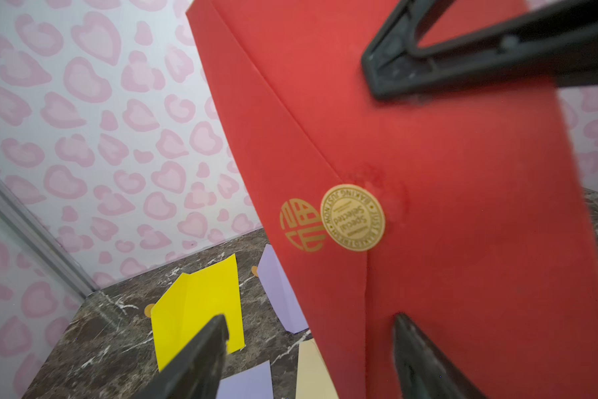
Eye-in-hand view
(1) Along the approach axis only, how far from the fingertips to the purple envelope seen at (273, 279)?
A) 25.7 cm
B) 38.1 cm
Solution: A
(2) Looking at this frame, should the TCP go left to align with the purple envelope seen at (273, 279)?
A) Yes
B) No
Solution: A
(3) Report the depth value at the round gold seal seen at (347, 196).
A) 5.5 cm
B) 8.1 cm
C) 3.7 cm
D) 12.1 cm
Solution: B
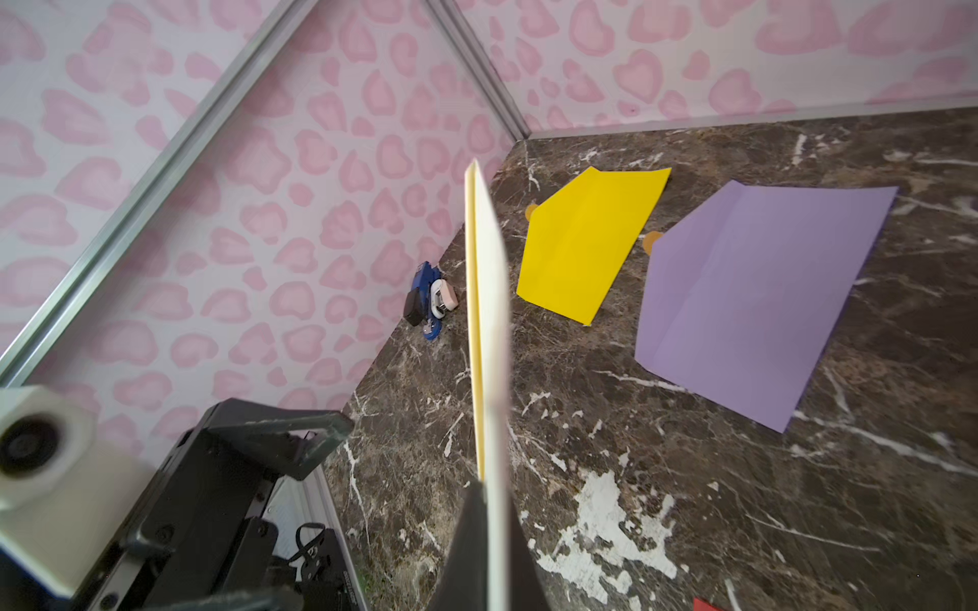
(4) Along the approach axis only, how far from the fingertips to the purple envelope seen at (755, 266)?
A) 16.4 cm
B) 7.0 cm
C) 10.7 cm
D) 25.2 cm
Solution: D
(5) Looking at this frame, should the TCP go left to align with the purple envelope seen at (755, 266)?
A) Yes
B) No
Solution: B
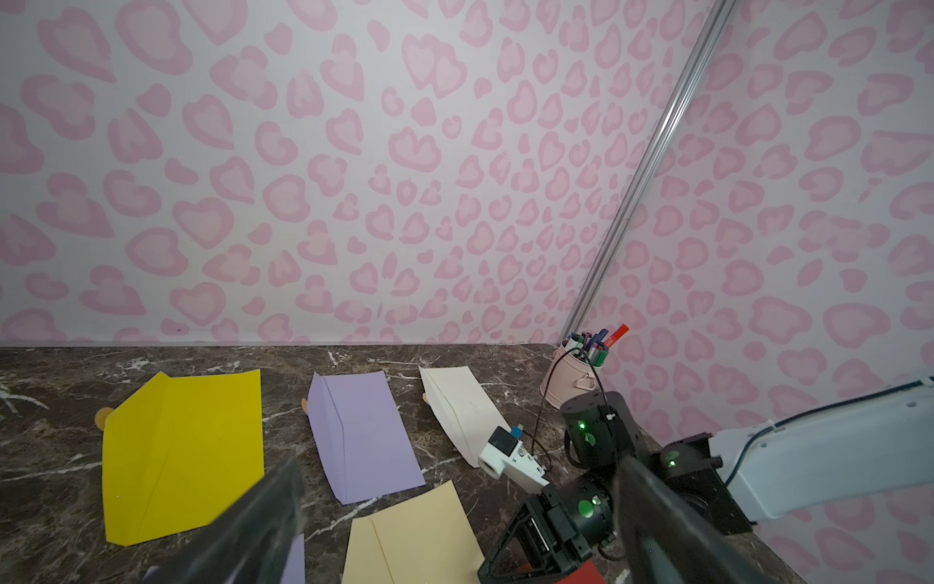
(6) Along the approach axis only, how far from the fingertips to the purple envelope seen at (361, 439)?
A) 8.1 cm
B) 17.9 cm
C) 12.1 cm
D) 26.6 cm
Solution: D
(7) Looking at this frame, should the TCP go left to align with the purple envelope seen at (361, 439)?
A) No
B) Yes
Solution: B
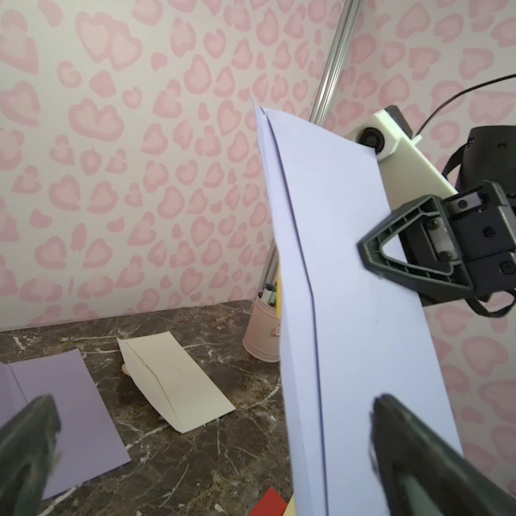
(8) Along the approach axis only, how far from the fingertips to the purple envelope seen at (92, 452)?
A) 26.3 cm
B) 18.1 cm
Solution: B
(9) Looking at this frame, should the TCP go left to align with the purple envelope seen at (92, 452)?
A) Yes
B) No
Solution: A
